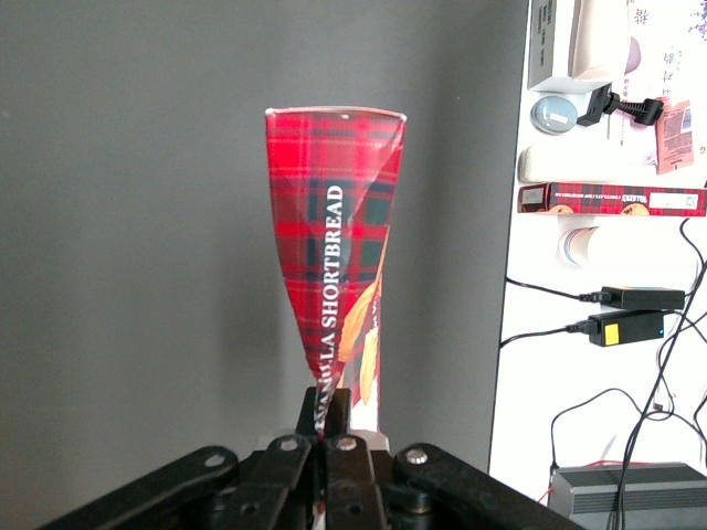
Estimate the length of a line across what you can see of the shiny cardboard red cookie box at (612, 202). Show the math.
Actual size: about 4.0 cm
Edge pixels: (612, 214), (613, 185)
Apparent size = sqrt((613 - 612)^2 + (214 - 185)^2) = 29 px
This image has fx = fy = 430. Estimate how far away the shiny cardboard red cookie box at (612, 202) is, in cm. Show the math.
Depth = focal length * actual size / apparent size = 430 * 4.0 / 29 = 59.3 cm
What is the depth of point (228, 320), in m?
0.59
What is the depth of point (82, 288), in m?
0.56
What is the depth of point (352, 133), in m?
0.11
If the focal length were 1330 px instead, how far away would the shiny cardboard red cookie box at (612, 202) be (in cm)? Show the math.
Depth = focal length * actual size / apparent size = 1330 * 4.0 / 29 = 183.4 cm
